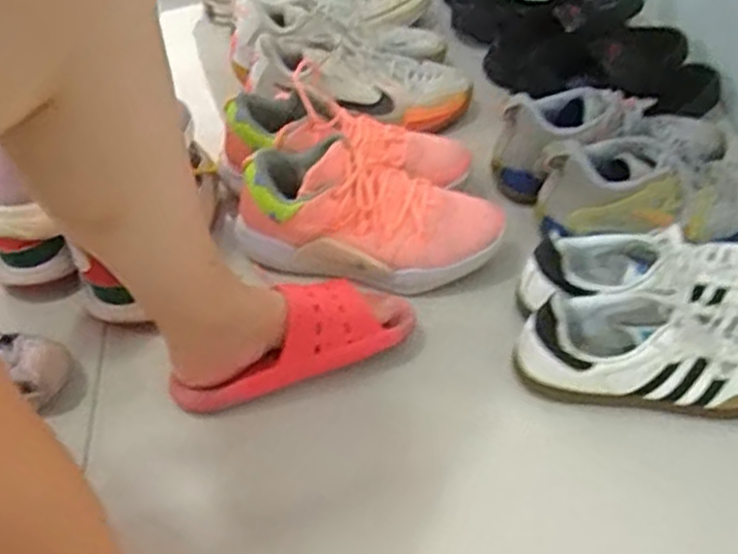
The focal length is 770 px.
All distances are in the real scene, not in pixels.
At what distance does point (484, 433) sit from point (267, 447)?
8.58 inches

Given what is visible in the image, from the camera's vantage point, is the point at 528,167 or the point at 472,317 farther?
the point at 528,167

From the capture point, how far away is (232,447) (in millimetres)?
750

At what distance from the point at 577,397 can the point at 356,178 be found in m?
0.326

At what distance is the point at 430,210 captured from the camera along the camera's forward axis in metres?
0.855

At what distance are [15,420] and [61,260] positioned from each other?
0.546 m

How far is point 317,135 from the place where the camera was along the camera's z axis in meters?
0.890

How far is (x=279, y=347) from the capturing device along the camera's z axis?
2.471ft

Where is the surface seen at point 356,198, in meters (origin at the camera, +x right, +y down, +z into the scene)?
(-0.011, -0.082, 0.831)

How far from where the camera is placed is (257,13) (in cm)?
110.2

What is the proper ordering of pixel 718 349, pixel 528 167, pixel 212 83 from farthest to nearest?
1. pixel 212 83
2. pixel 528 167
3. pixel 718 349

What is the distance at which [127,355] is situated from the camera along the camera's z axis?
31.76 inches

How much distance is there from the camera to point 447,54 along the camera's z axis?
1.253 metres

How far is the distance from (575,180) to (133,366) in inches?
20.77

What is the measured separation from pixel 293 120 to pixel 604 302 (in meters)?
0.404

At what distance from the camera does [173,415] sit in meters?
0.765

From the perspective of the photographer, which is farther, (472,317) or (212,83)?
(212,83)

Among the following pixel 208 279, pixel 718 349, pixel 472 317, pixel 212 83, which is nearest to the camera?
pixel 208 279

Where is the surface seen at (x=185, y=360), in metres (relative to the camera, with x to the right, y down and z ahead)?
(-0.173, 0.081, 0.737)

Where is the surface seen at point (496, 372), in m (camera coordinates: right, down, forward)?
(0.137, 0.103, 0.807)

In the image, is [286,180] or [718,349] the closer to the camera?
[718,349]

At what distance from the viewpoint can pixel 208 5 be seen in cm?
129.2

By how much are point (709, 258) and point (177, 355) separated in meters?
0.558
